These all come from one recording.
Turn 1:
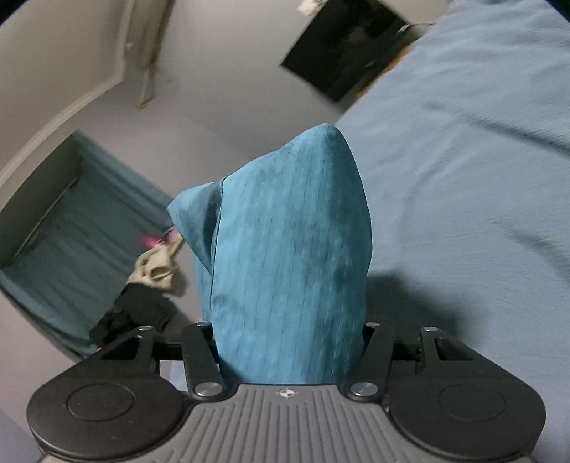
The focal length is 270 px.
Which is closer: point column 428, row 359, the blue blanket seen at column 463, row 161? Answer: Point column 428, row 359
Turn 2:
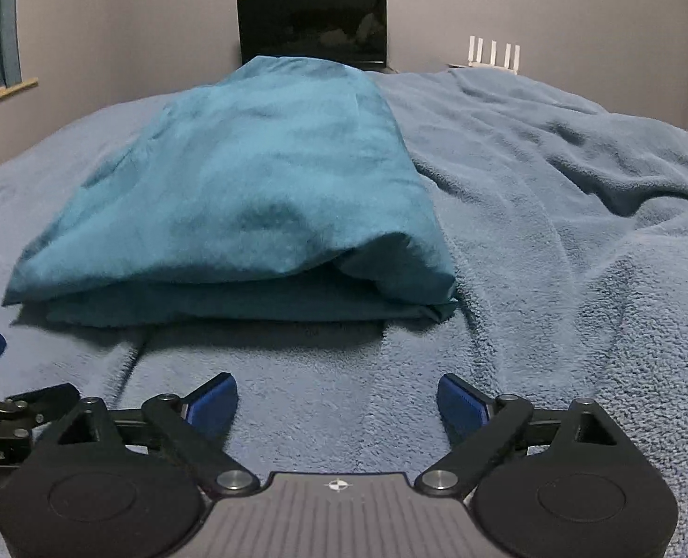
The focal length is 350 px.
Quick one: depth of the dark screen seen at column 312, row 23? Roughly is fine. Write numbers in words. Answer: Fifty-seven inches
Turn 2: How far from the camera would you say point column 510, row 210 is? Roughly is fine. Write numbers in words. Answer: Ten inches
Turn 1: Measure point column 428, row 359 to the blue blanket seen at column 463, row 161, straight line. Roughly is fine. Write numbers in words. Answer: Seven inches
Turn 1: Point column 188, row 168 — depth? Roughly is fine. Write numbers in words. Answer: Eighty-five inches
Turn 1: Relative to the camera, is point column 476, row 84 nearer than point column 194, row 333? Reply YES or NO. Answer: NO
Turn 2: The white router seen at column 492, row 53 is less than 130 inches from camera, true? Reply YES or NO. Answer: YES
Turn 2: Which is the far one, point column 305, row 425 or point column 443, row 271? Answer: Point column 443, row 271
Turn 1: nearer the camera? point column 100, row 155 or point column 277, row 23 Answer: Point column 277, row 23
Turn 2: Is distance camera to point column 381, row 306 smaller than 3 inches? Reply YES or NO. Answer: NO
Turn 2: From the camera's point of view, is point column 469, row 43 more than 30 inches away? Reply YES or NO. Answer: YES
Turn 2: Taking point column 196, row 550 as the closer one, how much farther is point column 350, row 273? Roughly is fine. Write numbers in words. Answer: Five inches
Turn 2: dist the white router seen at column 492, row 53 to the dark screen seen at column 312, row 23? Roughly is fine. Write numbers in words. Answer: Forty-one inches
